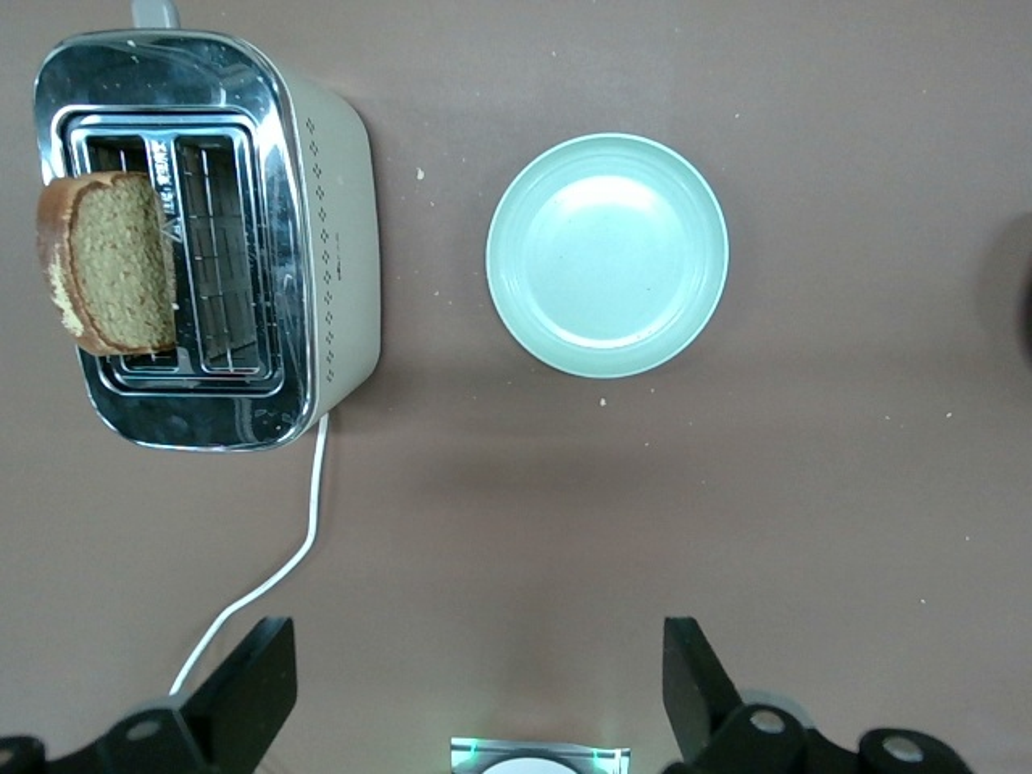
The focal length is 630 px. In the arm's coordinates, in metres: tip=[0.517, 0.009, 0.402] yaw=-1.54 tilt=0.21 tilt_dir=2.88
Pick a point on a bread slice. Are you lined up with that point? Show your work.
Bread slice: at (105, 250)
Going straight down, the gripper lands at: (536, 334)
Offset right in the image ≈ -0.233 m
Offset up in the image ≈ 0.089 m
Image right, in the arm's axes = (cos(yaw), sin(yaw)) = (cos(-1.54), sin(-1.54)) = (0.031, -1.000)
Image up, in the arm's axes = (-sin(yaw), cos(yaw)) = (1.000, 0.031)
Move = offset right × image right + offset up × image up = -0.233 × (0.031, -1.000) + 0.089 × (1.000, 0.031) = (0.082, 0.236) m
Target = tip + move = (0.517, 0.009) + (0.082, 0.236) = (0.599, 0.245) m
Length of the move = √(0.082² + 0.236²) = 0.250 m
Lined up (within 0.02 m)? 0.250 ≥ 0.02, so no
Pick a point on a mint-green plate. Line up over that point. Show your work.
Mint-green plate: at (607, 241)
Going straight down, the gripper lands at: (536, 334)
Offset right in the image ≈ 0.060 m
Offset up in the image ≈ 0.077 m
Image right, in the arm's axes = (cos(yaw), sin(yaw)) = (cos(-1.54), sin(-1.54)) = (0.031, -1.000)
Image up, in the arm's axes = (-sin(yaw), cos(yaw)) = (1.000, 0.031)
Move = offset right × image right + offset up × image up = 0.060 × (0.031, -1.000) + 0.077 × (1.000, 0.031) = (0.079, -0.058) m
Target = tip + move = (0.517, 0.009) + (0.079, -0.058) = (0.596, -0.049) m
Length of the move = √(0.079² + (-0.058)²) = 0.098 m
Already lined up (within 0.02 m)? 0.098 ≥ 0.02, so no
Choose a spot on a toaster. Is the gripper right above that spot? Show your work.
Toaster: at (252, 153)
Going straight down, the gripper lands at: (536, 334)
Offset right in the image ≈ -0.153 m
Offset up in the image ≈ 0.139 m
Image right, in the arm's axes = (cos(yaw), sin(yaw)) = (cos(-1.54), sin(-1.54)) = (0.031, -1.000)
Image up, in the arm's axes = (-sin(yaw), cos(yaw)) = (1.000, 0.031)
Move = offset right × image right + offset up × image up = -0.153 × (0.031, -1.000) + 0.139 × (1.000, 0.031) = (0.134, 0.157) m
Target = tip + move = (0.517, 0.009) + (0.134, 0.157) = (0.651, 0.166) m
Length of the move = √(0.134² + 0.157²) = 0.206 m
Lined up (within 0.02 m)? 0.206 ≥ 0.02, so no
